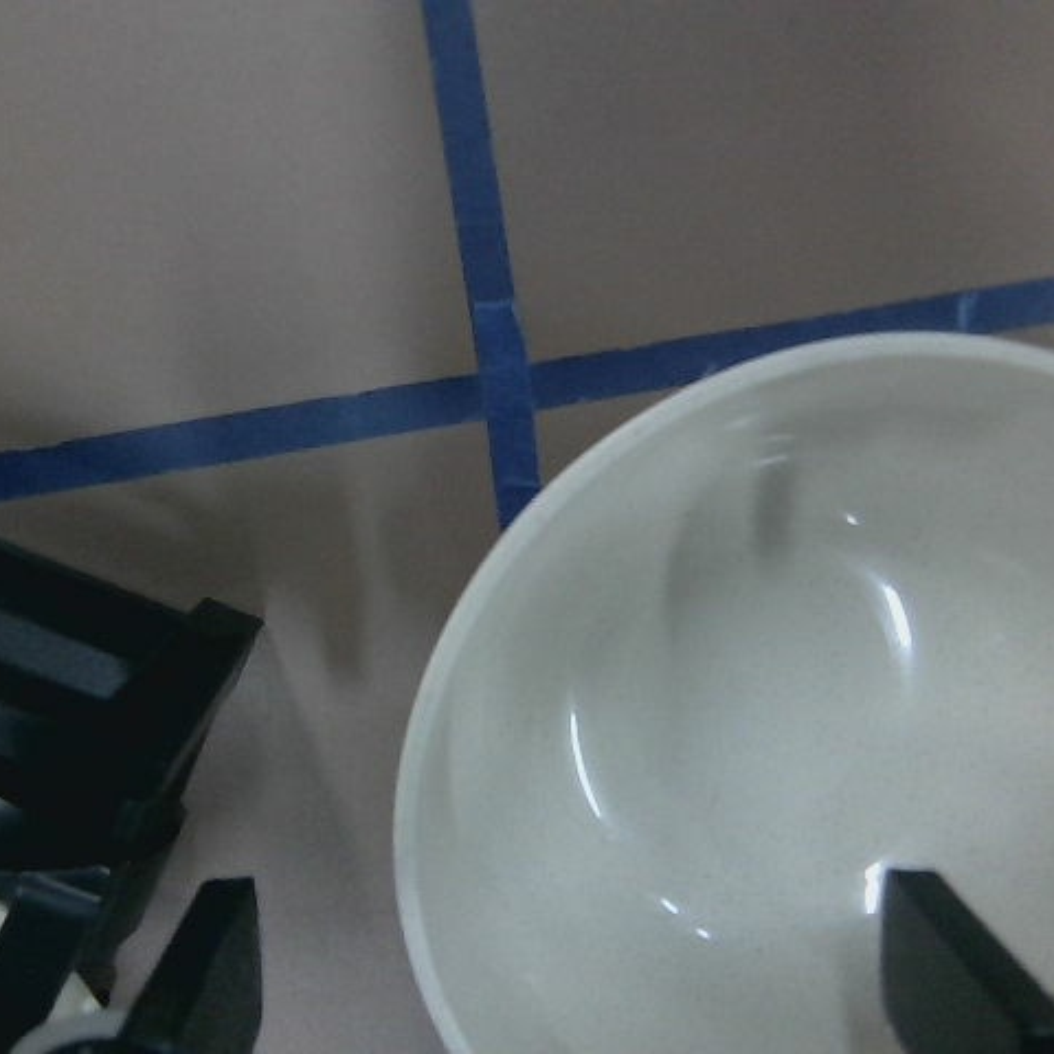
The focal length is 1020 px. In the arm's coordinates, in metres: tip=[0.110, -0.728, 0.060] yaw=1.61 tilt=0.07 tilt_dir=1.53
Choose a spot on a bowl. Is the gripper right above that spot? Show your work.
Bowl: pixel (833, 626)
Going straight down, the gripper lands at: (532, 788)
Error right in the image: about 0.067 m
Error up in the image: about 0.028 m
Image right, in the arm's axes = (cos(yaw), sin(yaw)) = (cos(1.61), sin(1.61)) = (-0.039, 0.999)
Image up, in the arm's axes = (-sin(yaw), cos(yaw)) = (-0.999, -0.039)
Move = error right * image right + error up * image up = 0.067 * (-0.039, 0.999) + 0.028 * (-0.999, -0.039) = (-0.031, 0.066) m
Target = tip + move = (0.110, -0.728) + (-0.031, 0.066) = (0.079, -0.662) m
Length of the move = sqrt((-0.031)^2 + 0.066^2) = 0.073 m
Lined up (within 0.02 m)? 0.073 >= 0.02, so no
